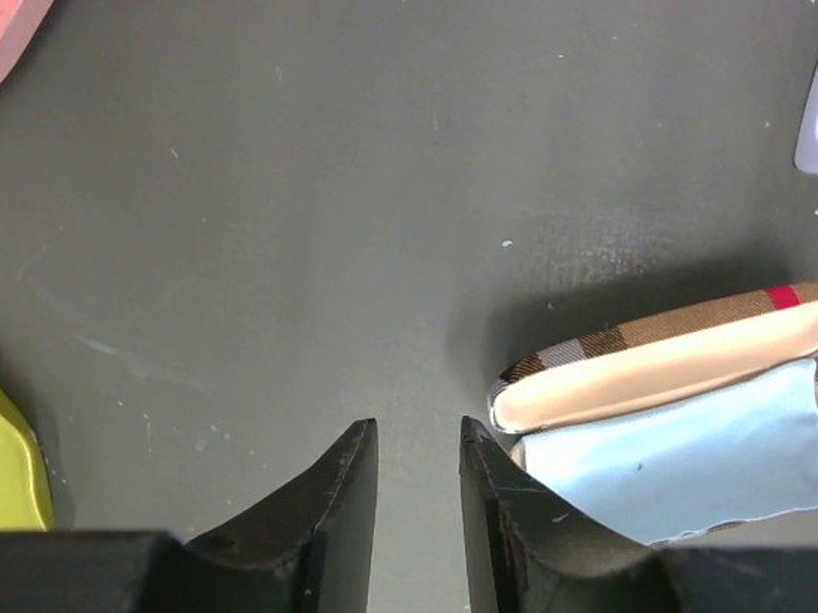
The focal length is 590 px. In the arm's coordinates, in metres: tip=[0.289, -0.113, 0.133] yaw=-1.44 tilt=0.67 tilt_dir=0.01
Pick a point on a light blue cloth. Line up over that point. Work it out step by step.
Light blue cloth: at (739, 452)
Where the gripper would land: (395, 347)
Offset right in the image ≈ 0.154 m
Offset up in the image ≈ -0.048 m
Image right, in the arm's axes = (cos(yaw), sin(yaw)) = (cos(-1.44), sin(-1.44)) = (0.130, -0.991)
Image up, in the arm's axes = (-sin(yaw), cos(yaw)) = (0.991, 0.130)
Move = offset right · image right + offset up · image up = 0.154 · (0.130, -0.991) + (-0.048) · (0.991, 0.130) = (-0.028, -0.159) m
New position = tip + move = (0.289, -0.113) + (-0.028, -0.159) = (0.261, -0.272) m
Length of the move = √((-0.028)² + (-0.159)²) = 0.161 m
Lined up before the move (within 0.02 m)? 0.161 ≥ 0.02, so no
